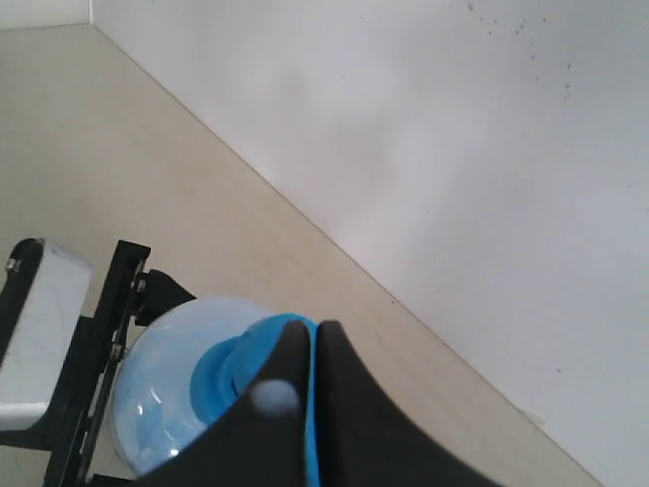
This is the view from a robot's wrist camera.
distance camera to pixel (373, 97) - 44.3 cm.
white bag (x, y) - Not visible.
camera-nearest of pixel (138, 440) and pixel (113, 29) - Pixel (138, 440).
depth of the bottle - 20.1 cm.
